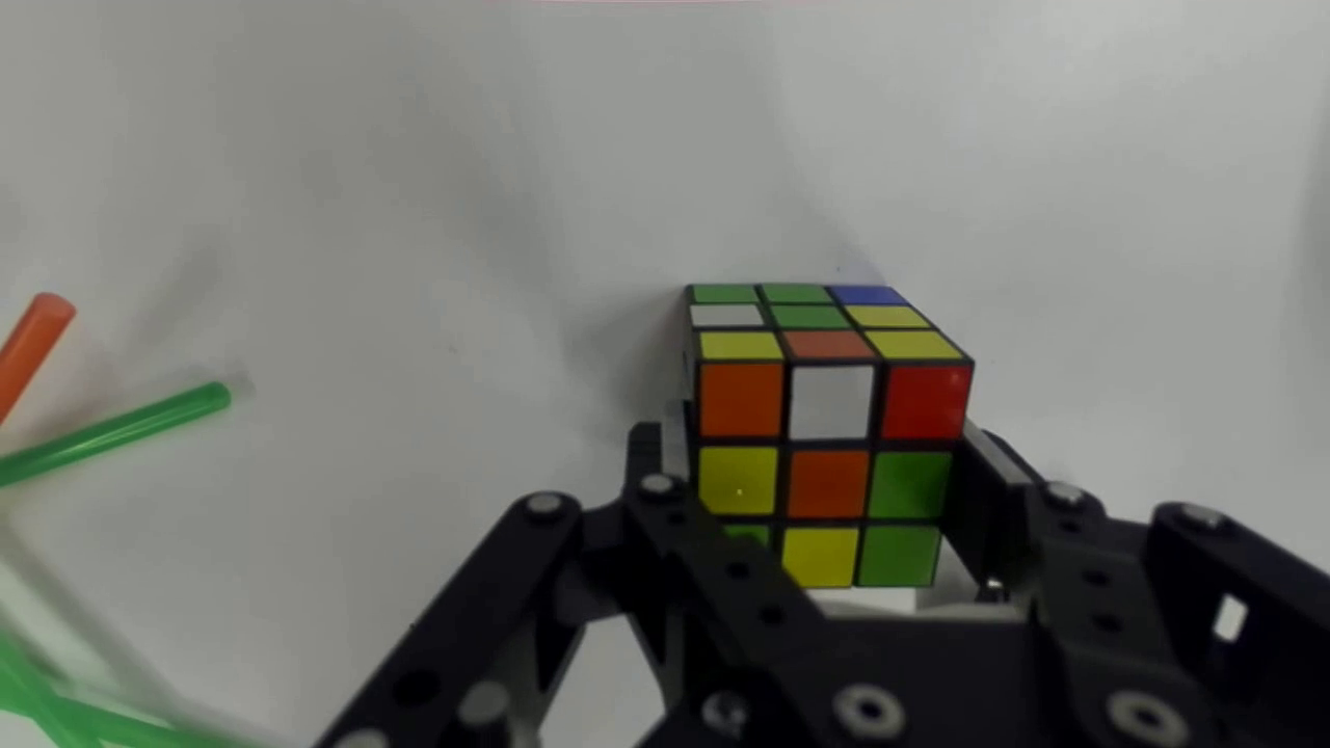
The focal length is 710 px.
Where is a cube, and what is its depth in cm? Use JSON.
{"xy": [828, 375], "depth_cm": 14.0}
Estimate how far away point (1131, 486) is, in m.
0.209
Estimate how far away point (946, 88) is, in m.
0.167
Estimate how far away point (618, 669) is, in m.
0.235
